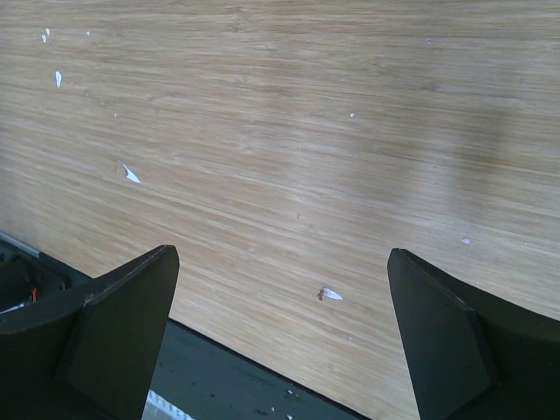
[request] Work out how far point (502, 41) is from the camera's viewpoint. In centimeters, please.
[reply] 19.2
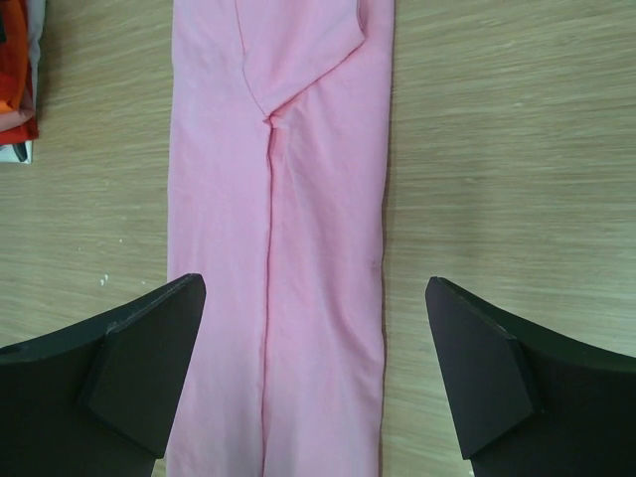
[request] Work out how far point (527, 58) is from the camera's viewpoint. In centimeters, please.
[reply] 25.3
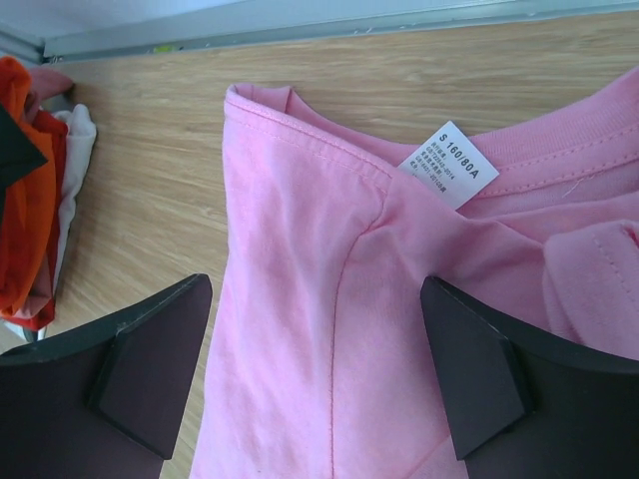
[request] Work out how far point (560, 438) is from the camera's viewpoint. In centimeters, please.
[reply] 6.6
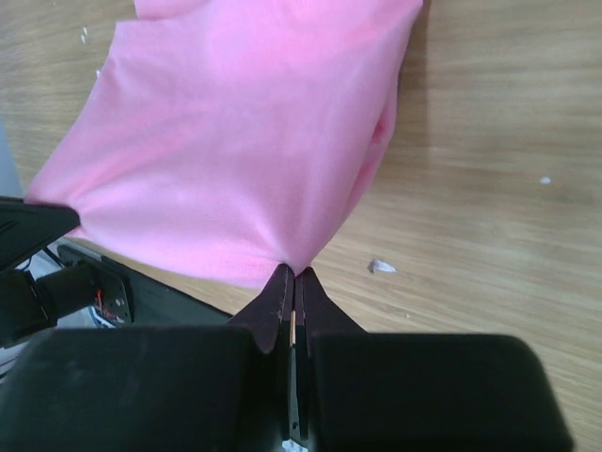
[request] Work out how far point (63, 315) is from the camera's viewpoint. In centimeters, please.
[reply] 47.6
